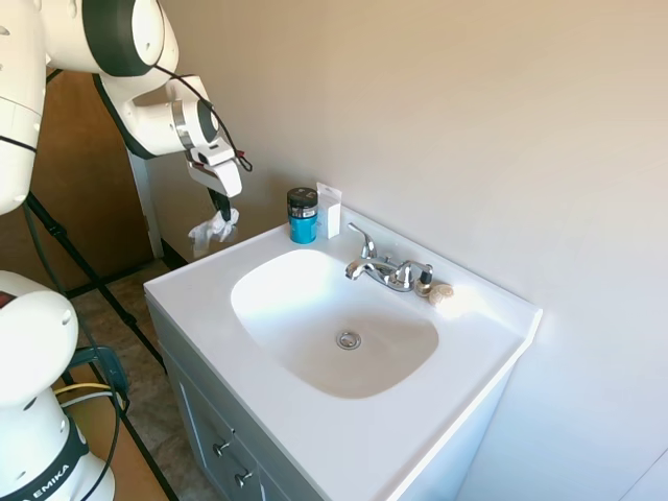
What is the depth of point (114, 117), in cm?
70.3
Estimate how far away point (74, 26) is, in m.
0.390
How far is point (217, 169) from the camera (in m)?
0.893
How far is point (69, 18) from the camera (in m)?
0.387
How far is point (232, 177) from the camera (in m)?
0.912
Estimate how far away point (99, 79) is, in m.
0.622
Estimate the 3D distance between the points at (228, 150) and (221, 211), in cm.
17.7
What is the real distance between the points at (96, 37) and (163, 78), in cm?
22.8
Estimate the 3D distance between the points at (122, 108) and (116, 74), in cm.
27.0
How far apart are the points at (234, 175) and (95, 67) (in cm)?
48.7
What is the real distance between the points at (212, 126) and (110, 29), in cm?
42.2
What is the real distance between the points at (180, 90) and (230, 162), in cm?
17.2
